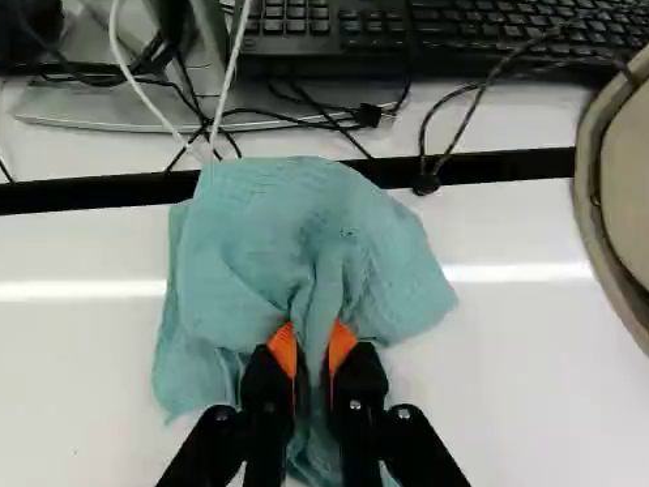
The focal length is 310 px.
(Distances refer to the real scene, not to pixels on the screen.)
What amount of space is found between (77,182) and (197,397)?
200mm

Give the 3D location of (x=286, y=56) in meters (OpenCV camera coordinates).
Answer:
(-0.030, -0.144, 0.259)

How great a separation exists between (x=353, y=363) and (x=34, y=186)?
0.948 ft

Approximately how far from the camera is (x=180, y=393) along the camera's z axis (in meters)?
0.180

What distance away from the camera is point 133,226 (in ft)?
0.775

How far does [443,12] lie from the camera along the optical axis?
11.50 inches

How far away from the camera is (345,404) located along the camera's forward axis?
0.398 ft

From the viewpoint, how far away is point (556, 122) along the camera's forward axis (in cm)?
28.8

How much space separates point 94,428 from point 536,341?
29.8 cm

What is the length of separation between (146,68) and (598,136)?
0.354 metres

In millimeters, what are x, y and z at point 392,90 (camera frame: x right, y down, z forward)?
(56, -126, 280)

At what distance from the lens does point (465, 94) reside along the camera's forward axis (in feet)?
0.970

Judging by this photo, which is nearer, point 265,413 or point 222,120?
point 265,413

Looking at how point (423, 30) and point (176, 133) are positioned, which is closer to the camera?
point (176, 133)

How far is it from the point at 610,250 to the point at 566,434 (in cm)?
14.0

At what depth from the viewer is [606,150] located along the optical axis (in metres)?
0.265

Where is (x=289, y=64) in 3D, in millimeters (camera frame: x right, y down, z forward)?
(-28, -140, 263)

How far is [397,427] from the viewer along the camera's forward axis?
0.112 meters

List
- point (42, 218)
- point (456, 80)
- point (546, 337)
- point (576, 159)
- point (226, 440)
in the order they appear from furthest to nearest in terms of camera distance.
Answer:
1. point (456, 80)
2. point (576, 159)
3. point (42, 218)
4. point (546, 337)
5. point (226, 440)

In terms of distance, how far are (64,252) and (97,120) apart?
0.114m

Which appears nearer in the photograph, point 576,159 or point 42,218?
point 42,218

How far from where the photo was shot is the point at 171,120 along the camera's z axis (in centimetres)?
26.3

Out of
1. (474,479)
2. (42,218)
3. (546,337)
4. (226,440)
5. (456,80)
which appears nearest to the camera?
(226,440)
